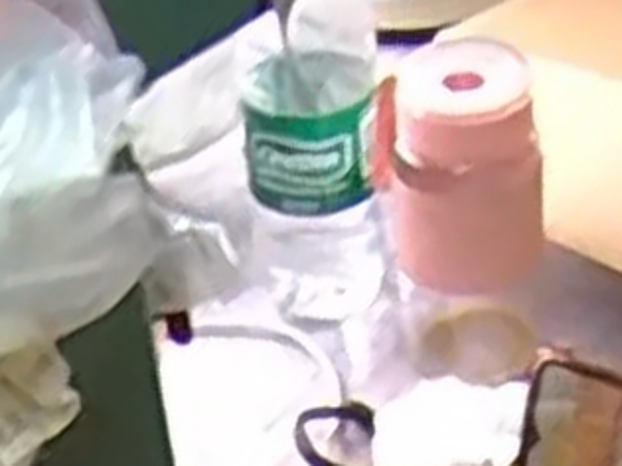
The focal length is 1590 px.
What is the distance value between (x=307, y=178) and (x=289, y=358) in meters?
0.09

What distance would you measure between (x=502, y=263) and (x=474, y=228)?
24 millimetres

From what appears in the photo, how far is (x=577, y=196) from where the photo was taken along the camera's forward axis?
2.655 feet

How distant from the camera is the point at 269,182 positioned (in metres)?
0.76

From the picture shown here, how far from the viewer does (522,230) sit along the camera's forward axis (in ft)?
2.32

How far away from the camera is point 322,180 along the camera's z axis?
2.476 feet

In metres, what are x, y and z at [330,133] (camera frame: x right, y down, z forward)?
(0.009, -0.047, 0.748)

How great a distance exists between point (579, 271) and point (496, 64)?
107 mm

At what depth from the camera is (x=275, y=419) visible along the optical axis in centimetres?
71.7

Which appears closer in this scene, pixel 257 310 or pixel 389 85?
pixel 389 85

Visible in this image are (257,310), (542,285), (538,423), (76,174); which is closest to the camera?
(76,174)

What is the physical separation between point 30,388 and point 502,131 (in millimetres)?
518

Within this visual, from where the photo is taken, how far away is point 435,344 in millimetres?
759

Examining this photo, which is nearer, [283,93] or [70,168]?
[70,168]

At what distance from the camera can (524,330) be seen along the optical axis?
2.426 ft

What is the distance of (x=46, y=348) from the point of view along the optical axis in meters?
0.17

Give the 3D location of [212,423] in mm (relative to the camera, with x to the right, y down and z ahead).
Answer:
(-46, 89, 741)

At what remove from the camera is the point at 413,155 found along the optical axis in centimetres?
68.4

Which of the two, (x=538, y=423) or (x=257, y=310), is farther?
(x=257, y=310)

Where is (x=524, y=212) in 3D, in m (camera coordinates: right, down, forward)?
(0.094, -0.009, 0.705)

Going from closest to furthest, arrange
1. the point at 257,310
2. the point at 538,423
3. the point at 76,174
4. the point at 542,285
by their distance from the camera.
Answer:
the point at 76,174 → the point at 538,423 → the point at 542,285 → the point at 257,310

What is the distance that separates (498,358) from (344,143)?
123 millimetres
